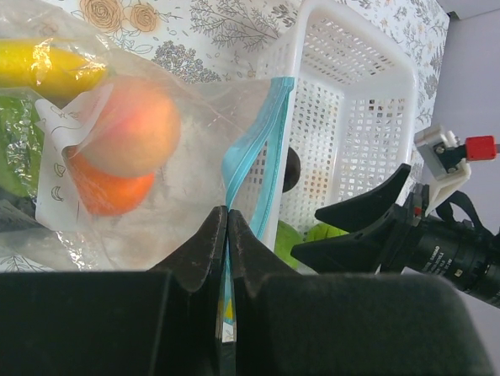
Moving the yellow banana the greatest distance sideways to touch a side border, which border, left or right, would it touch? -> right
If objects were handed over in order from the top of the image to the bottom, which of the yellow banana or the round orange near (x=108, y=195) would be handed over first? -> the yellow banana
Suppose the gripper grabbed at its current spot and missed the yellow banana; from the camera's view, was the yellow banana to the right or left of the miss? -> left
